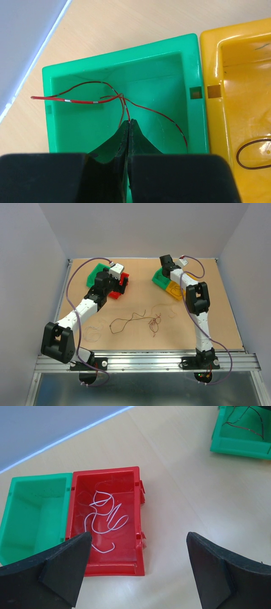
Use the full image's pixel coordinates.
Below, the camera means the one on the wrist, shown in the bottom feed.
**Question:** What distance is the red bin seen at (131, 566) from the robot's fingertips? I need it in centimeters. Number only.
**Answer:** 14.8

